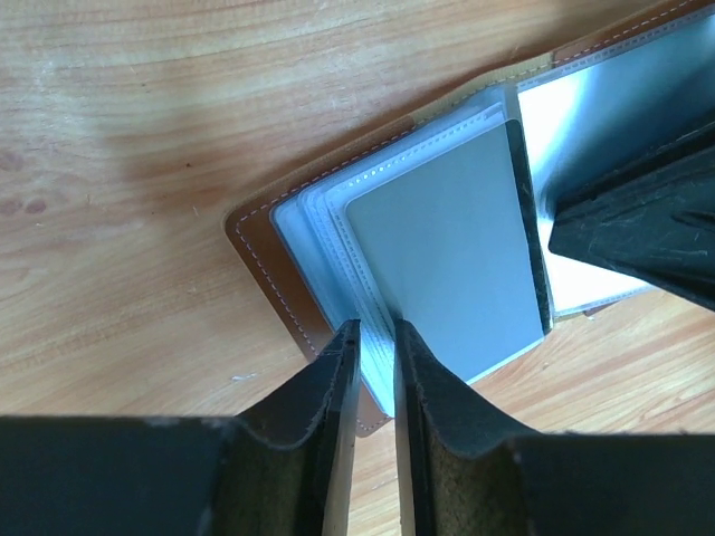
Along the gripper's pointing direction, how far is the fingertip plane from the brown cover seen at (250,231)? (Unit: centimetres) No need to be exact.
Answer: 1
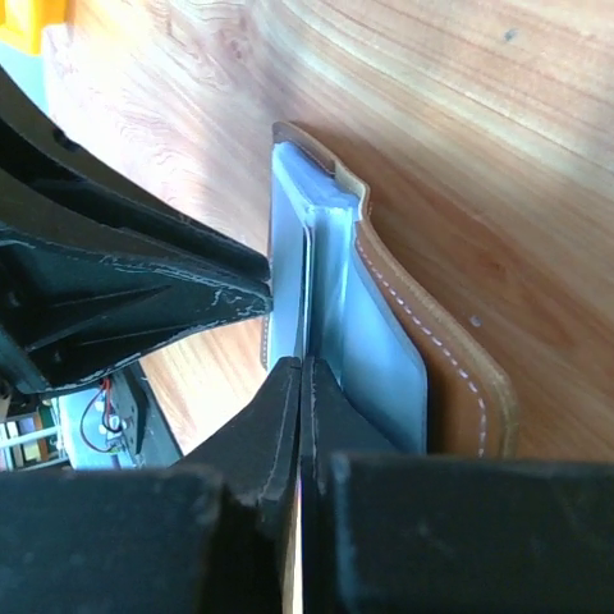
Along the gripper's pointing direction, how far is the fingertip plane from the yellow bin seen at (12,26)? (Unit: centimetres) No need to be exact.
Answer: 35
